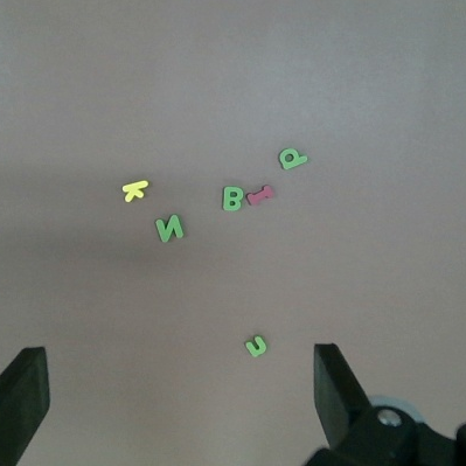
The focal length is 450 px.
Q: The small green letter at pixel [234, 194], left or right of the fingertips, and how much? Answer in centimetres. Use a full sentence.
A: The TCP must translate sideways to align with the small green letter at pixel [234, 194], by 4.4 cm right.
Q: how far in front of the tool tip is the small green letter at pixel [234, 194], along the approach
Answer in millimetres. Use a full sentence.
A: For the fingertips to be even with the small green letter at pixel [234, 194], the arm must advance 426 mm.
